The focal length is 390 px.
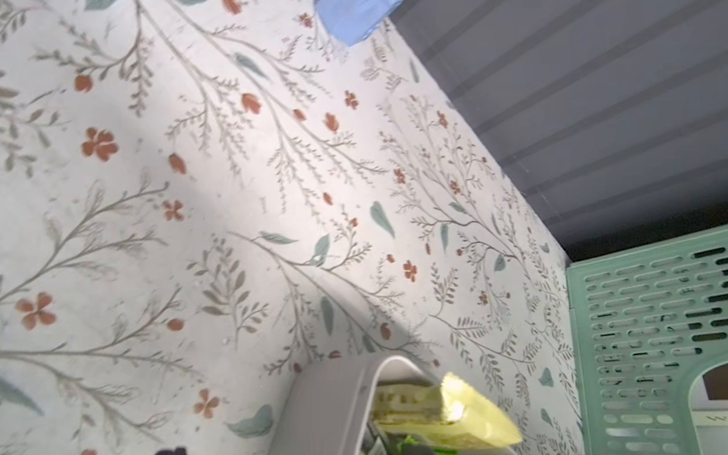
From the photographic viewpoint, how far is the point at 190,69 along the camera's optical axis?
0.227 metres

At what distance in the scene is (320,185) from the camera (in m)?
0.281

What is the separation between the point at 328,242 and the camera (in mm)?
270

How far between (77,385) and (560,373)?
0.472 m

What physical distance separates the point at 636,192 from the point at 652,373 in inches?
8.01

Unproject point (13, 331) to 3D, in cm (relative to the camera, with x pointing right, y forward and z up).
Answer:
(-13.5, 12.6, -3.8)

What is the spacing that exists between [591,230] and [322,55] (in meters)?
0.451

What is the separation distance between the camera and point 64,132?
6.37 inches

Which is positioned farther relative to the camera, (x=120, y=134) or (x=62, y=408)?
(x=120, y=134)

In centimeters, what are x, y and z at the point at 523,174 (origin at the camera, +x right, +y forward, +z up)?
(19.8, 56.6, 6.3)

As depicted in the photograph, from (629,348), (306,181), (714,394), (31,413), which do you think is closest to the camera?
(31,413)

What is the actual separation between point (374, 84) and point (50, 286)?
1.015ft

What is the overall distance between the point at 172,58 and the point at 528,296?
1.374ft

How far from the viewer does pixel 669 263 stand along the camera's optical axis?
503mm

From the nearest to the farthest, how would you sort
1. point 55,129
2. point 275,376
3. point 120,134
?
point 55,129
point 120,134
point 275,376

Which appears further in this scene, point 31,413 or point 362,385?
point 362,385

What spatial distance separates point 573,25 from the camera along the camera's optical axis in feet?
1.462

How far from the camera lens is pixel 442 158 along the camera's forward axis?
0.428m

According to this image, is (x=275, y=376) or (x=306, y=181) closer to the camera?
(x=275, y=376)

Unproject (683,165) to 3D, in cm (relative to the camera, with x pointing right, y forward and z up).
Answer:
(34.3, 51.8, 6.2)

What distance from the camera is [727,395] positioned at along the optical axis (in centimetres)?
41.7

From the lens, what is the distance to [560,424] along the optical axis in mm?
433

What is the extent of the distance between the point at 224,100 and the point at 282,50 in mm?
80
